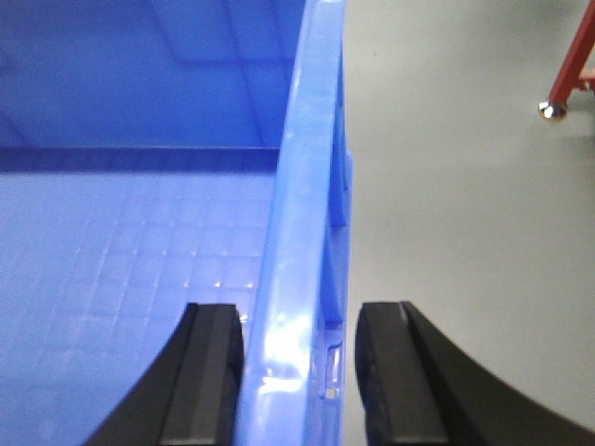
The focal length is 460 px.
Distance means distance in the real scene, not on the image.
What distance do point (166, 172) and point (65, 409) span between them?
0.168 meters

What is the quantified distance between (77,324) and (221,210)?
118 millimetres

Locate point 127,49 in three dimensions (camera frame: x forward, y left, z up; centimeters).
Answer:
(28.2, 10.2, 9.7)

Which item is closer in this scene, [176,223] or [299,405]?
[299,405]

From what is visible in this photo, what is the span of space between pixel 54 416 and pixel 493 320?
3.101 ft

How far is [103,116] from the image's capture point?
1.127 feet

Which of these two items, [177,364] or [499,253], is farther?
[499,253]

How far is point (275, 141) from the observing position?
1.120 feet

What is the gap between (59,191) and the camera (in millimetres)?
356

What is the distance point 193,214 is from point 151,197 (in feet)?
0.118

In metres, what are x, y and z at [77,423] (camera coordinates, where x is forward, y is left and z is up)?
(0.267, 0.126, -0.124)

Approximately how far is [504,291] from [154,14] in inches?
38.57

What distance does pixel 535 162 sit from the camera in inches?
47.06

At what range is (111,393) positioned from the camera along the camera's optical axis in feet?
0.869

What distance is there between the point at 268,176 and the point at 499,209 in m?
0.948

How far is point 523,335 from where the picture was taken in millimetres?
1001

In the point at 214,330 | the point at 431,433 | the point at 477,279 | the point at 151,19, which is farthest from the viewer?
the point at 477,279

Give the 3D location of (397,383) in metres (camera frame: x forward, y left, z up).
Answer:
(0.086, -0.019, -0.033)

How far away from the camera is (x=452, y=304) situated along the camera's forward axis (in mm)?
1020

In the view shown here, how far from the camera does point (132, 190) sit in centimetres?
34.4

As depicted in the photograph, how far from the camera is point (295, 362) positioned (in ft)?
0.348

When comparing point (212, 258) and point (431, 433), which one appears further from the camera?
point (212, 258)

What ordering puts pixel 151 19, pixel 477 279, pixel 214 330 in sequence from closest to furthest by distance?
pixel 214 330, pixel 151 19, pixel 477 279
